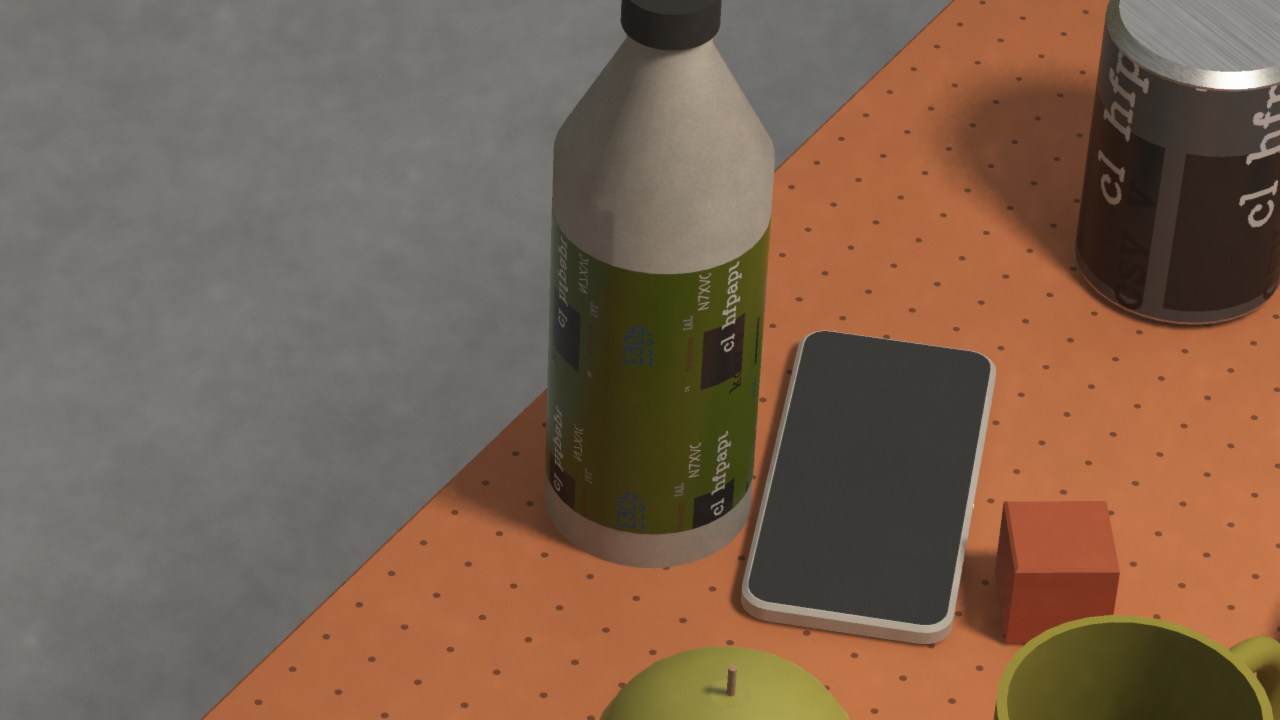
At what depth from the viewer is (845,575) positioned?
51.02 inches

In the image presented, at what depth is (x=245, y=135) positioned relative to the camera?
2.808 m

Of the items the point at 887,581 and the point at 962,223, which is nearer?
the point at 887,581

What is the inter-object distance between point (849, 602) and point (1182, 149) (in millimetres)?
201

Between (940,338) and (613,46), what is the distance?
1523 millimetres

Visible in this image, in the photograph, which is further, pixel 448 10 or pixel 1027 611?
pixel 448 10

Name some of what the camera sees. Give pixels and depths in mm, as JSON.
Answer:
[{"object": "bottle", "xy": [657, 297], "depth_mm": 1234}]

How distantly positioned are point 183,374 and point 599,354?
1.385 meters

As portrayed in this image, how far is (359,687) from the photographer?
126.2 centimetres

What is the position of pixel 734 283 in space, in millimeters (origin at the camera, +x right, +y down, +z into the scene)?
(29, -24, 1241)

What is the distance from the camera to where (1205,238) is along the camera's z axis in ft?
4.529

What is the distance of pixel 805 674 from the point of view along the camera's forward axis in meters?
1.176

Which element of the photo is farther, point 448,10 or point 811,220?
point 448,10

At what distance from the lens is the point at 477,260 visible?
2711 mm

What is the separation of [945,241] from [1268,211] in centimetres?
12.2

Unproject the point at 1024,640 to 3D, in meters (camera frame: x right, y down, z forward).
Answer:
(0.123, 0.089, 1.284)

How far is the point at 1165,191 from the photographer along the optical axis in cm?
137.1

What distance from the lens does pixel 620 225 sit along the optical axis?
1.219 meters
